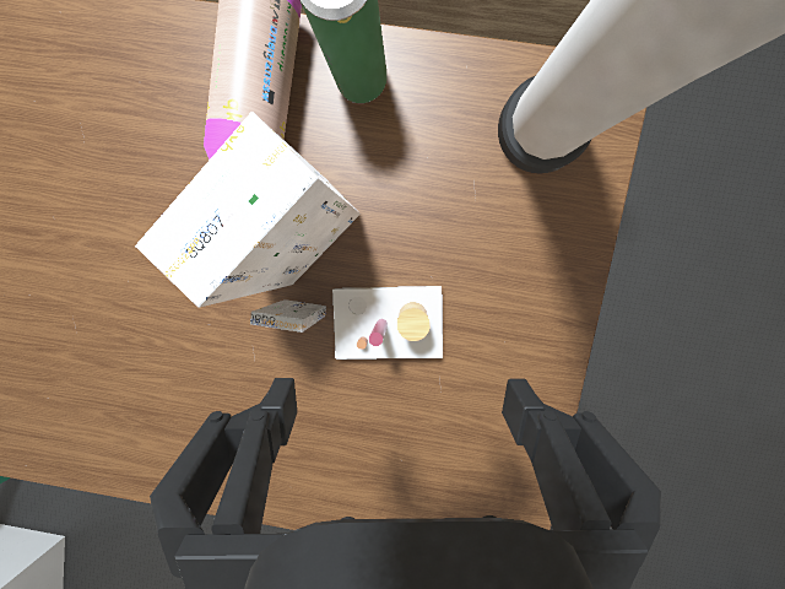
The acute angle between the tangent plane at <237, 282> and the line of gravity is 0°.
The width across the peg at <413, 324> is 1.2 inches.
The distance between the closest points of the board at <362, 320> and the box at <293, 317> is 0.4 inches.
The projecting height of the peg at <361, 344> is 0.5 inches.
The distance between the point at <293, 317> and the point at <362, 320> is 3.3 inches.
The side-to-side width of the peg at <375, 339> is 0.5 inches.
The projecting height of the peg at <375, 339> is 2.6 inches.
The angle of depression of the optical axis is 83°.
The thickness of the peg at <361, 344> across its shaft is 0.4 inches.
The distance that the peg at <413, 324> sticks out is 1.8 inches.
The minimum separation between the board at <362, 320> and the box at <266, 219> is 1.4 inches.
